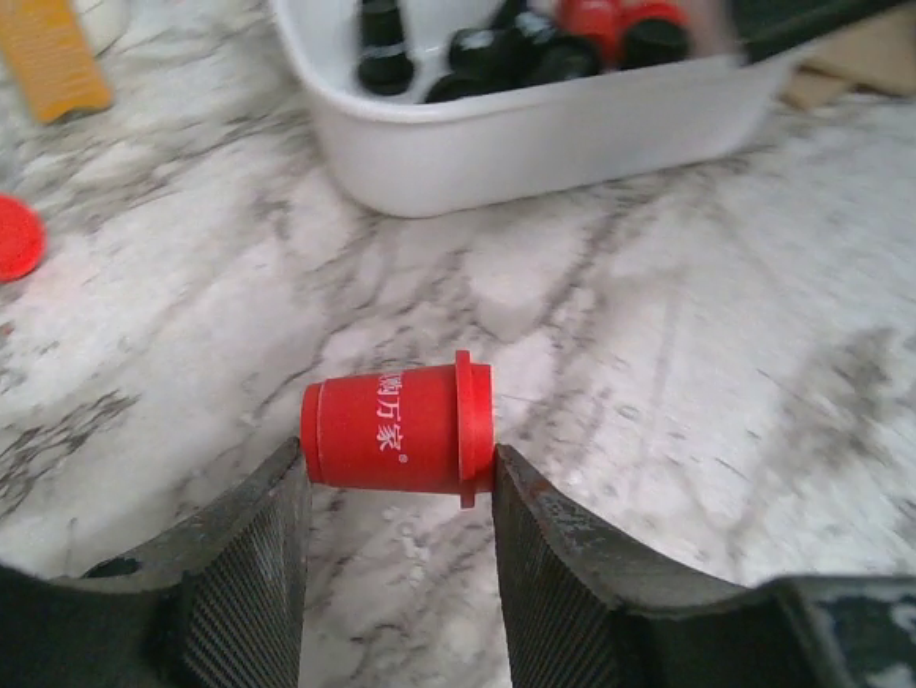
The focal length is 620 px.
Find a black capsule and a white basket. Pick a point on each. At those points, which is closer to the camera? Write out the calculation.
Black capsule: at (387, 70), depth ≈ 32.8 cm
White basket: at (410, 158), depth ≈ 24.9 cm
Comparison: 24.9 < 32.8
Closer: white basket
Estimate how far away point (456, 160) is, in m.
0.25
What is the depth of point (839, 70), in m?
0.34
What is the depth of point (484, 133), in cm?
24.3
